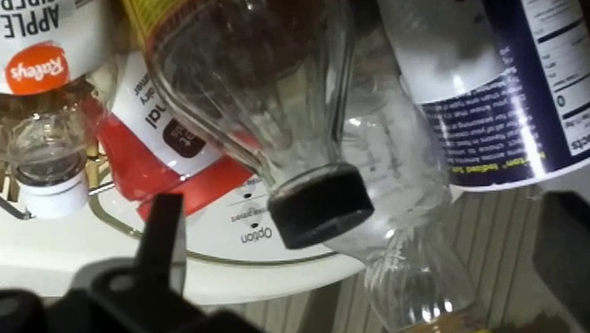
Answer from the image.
Query: Tell me the distance from the viewpoint to the black-capped bottle at pixel (238, 20). Use inches.
Result: 8
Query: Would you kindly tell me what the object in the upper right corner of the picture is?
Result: It is a dark blue cylindrical container of iodized salt.
Query: Calculate the distance from the dark blue canister at pixel (547, 31) to the black-capped bottle at pixel (238, 20). Use inches.
Result: 7
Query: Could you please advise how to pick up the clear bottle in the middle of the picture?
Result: Grip it gently but firmly, as it may be breakable.
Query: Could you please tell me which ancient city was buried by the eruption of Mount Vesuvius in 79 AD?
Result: The Roman city of Pompeii was buried by that eruption, along with nearby towns such as Herculaneum.
Query: Depth-wise, pixel (238, 243) or pixel (526, 116): which comes first?
Result: pixel (526, 116)
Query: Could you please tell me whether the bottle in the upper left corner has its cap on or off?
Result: Cap on
